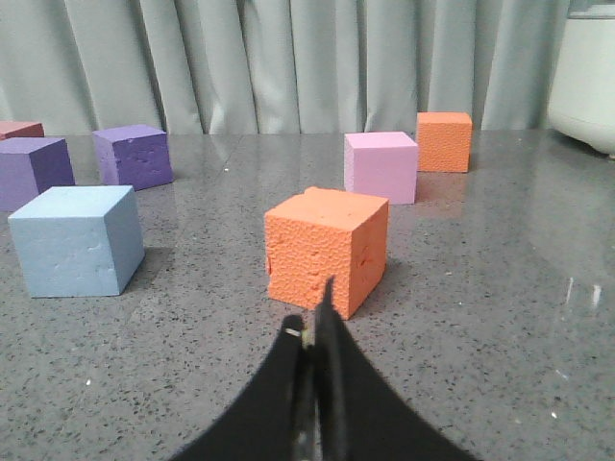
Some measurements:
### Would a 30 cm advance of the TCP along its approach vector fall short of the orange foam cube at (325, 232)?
Nope.

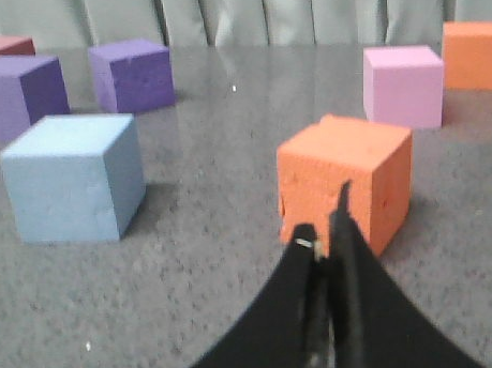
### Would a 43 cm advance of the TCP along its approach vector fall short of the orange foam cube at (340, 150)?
Nope.

